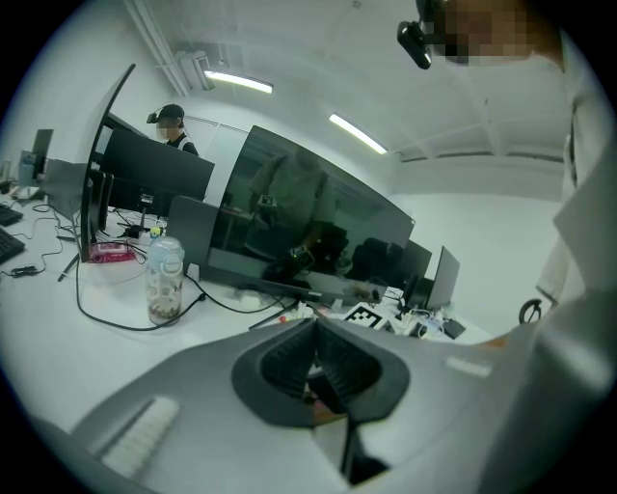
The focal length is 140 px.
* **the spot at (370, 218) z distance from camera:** 429 millimetres
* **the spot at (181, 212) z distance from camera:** 356 millimetres
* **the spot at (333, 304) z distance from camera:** 591 millimetres
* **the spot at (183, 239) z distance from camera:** 372 millimetres
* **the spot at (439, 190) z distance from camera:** 2300 millimetres
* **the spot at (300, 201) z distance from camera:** 345 millimetres
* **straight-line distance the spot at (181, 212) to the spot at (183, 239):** 85 millimetres
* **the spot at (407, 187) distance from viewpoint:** 3007 millimetres
